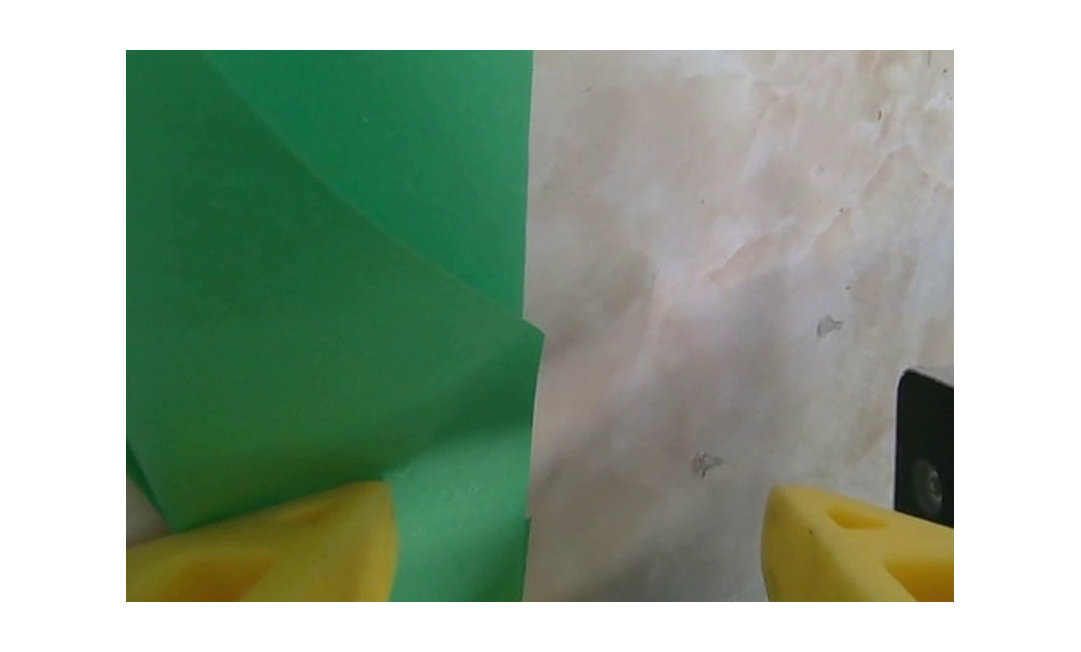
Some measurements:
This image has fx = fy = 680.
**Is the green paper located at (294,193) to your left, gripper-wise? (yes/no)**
Yes

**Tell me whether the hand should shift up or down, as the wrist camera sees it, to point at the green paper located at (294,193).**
up

